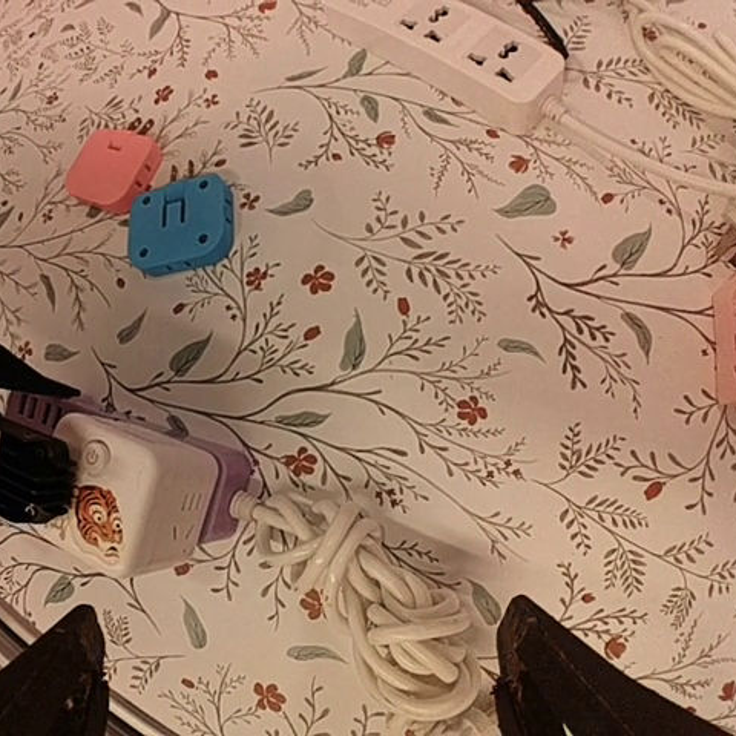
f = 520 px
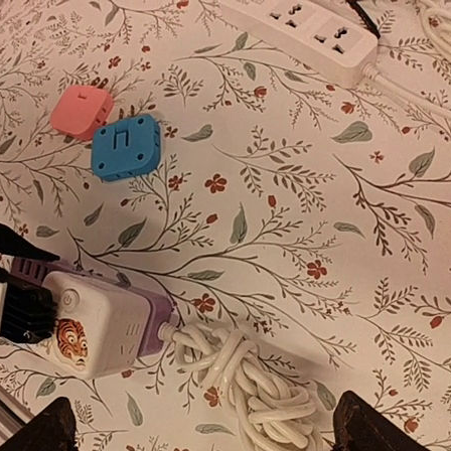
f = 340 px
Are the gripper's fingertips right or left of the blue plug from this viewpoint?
right
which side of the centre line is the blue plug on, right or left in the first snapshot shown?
left
